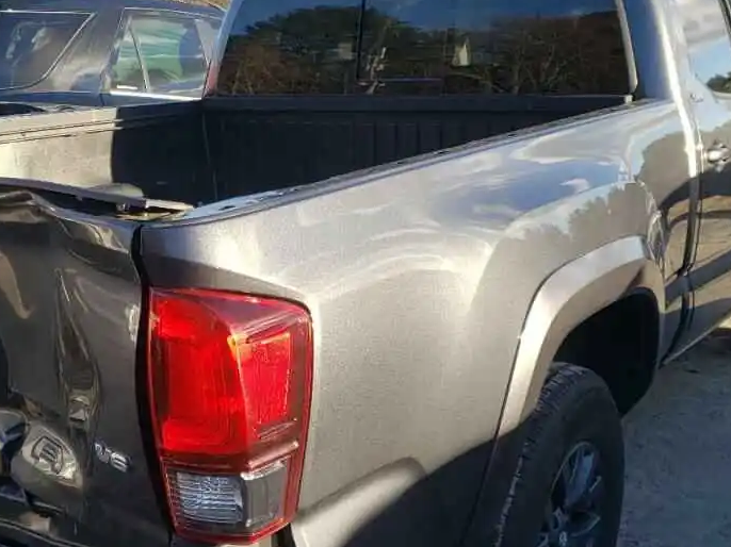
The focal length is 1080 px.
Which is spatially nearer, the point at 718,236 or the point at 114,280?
the point at 114,280

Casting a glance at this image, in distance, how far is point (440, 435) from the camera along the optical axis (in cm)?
230

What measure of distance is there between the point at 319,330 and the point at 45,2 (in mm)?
5698

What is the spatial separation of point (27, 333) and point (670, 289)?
7.69 feet

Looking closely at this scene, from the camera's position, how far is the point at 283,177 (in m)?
4.57

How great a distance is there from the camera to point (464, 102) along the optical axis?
163 inches

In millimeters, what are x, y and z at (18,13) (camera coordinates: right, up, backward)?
(-2176, 1635, -6715)

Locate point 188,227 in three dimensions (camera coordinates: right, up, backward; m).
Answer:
(-0.30, 0.08, -1.83)

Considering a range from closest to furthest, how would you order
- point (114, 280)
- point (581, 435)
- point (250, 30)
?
point (114, 280) → point (581, 435) → point (250, 30)

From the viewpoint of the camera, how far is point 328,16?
14.6 ft

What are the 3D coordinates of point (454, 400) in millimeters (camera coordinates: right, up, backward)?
(189, -274, -2331)

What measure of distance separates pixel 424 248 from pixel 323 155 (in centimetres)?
222

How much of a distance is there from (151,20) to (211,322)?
21.0 feet

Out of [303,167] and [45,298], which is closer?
[45,298]

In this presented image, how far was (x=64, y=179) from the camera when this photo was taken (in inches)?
157

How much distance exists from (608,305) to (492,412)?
875 mm

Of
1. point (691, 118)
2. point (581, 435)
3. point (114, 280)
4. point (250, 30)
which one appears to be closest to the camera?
point (114, 280)

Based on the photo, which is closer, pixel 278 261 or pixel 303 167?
pixel 278 261

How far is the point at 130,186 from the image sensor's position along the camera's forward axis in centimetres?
434

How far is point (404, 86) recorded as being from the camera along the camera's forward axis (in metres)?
4.29

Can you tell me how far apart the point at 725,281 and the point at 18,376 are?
3044 mm

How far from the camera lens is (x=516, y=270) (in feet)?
8.33

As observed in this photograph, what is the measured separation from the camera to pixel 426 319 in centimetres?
224
